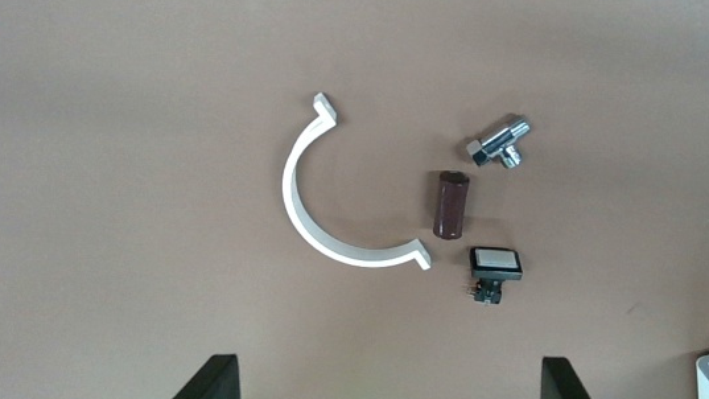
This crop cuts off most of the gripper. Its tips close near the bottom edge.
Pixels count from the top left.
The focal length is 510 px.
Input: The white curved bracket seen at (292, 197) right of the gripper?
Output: no
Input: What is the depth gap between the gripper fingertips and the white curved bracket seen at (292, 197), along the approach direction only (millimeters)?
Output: 322 mm
